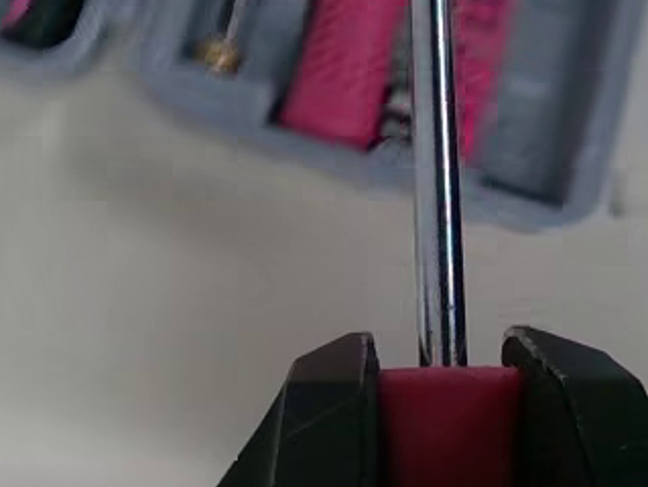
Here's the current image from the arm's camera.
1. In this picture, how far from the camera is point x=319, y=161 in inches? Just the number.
7.6
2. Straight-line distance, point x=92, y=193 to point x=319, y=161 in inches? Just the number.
2.3
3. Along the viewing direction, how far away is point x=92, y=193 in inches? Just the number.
8.0
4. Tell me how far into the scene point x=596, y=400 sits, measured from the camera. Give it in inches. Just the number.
2.8
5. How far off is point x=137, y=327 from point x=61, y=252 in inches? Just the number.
1.0
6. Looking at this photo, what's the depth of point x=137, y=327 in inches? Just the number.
7.8
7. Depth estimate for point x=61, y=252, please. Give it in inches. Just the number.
7.9
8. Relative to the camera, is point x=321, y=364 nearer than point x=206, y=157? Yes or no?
Yes
